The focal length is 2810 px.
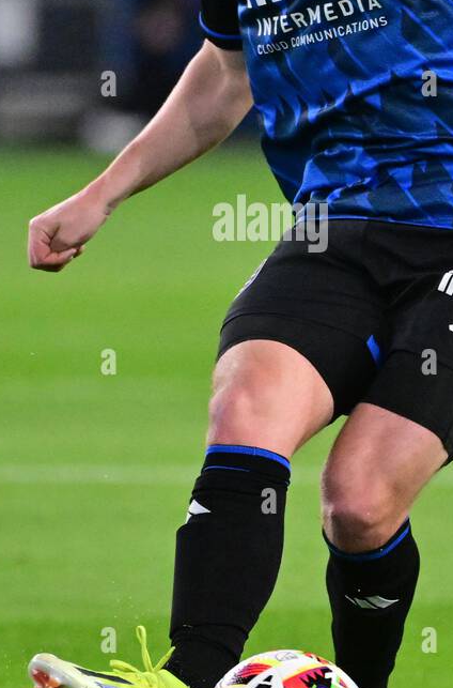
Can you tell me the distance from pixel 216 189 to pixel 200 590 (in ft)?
48.9

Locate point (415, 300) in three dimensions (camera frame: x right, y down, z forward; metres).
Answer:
(0.38, -0.09, 5.61)

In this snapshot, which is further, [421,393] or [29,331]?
[29,331]

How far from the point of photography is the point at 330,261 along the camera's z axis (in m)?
5.66

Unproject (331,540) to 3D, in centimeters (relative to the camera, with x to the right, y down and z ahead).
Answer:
(21, 39, 556)

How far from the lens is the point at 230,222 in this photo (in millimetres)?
19034

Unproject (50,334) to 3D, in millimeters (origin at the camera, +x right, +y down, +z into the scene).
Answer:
(-832, -46, 13322)

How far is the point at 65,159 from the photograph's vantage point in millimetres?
22337

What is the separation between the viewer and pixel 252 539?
5362 mm

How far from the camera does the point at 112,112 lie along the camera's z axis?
2362cm

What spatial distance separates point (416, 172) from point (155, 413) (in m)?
5.51

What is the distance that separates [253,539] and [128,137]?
1784 cm

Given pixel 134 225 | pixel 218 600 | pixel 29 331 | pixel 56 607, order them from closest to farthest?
pixel 218 600
pixel 56 607
pixel 29 331
pixel 134 225

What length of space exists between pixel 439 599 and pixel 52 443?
9.63ft

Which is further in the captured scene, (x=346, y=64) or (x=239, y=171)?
(x=239, y=171)

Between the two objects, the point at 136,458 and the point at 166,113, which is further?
the point at 136,458

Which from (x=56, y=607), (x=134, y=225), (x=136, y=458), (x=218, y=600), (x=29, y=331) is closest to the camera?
(x=218, y=600)

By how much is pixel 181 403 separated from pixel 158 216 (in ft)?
25.8

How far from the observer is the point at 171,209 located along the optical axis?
64.4ft

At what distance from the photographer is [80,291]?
14.9 meters

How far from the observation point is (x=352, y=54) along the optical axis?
5.66 meters

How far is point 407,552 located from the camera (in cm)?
568

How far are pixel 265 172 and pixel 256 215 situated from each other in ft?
10.6
